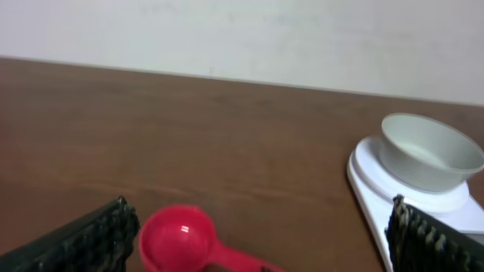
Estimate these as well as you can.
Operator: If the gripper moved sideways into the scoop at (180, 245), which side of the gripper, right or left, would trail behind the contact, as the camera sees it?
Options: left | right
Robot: right
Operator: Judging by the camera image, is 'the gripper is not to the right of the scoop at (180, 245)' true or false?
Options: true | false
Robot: false
